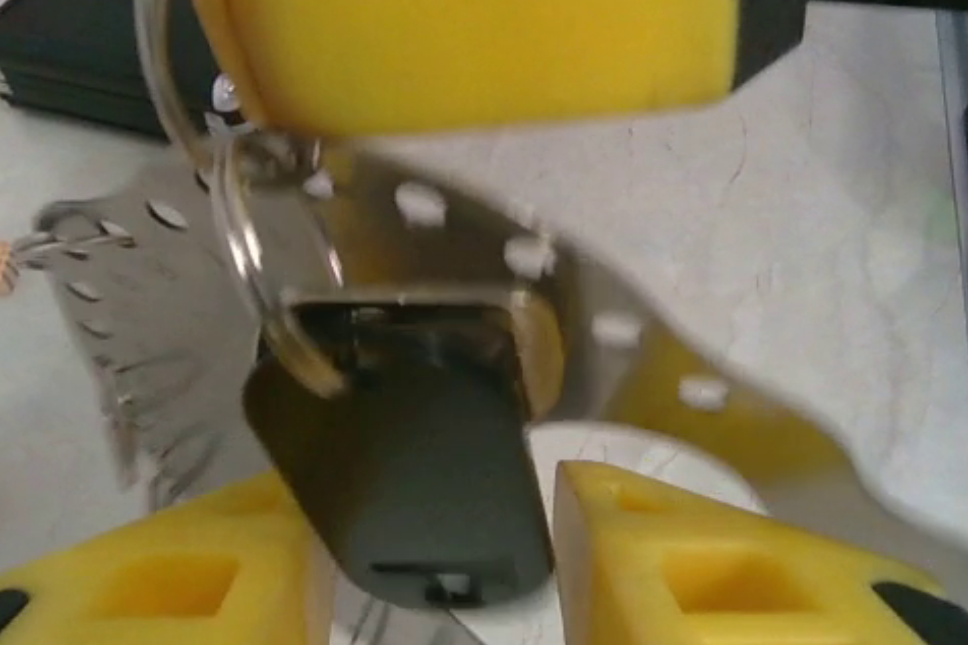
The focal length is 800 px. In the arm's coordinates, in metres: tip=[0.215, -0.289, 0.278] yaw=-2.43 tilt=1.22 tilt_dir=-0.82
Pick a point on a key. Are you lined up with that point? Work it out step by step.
Key: at (409, 487)
Where the gripper would land if lowered straight down: (444, 506)
Gap right in the image ≈ -0.001 m
Gap up in the image ≈ -0.007 m (measured in the arm's xy plane; from this camera angle, the point appears above the landing spot)
Image right, in the arm's axes = (cos(yaw), sin(yaw)) = (cos(-2.43), sin(-2.43)) = (-0.757, -0.653)
Image up, in the arm's axes = (-sin(yaw), cos(yaw)) = (0.653, -0.757)
Move = gap right × image right + gap up × image up = -0.001 × (-0.757, -0.653) + (-0.007) × (0.653, -0.757) = (-0.004, 0.006) m
Goal = tip + move = (0.215, -0.289) + (-0.004, 0.006) = (0.211, -0.283) m
Distance to move = √((-0.004)² + 0.006²) = 0.007 m
Lined up (within 0.02 m)? 0.007 < 0.02, so yes
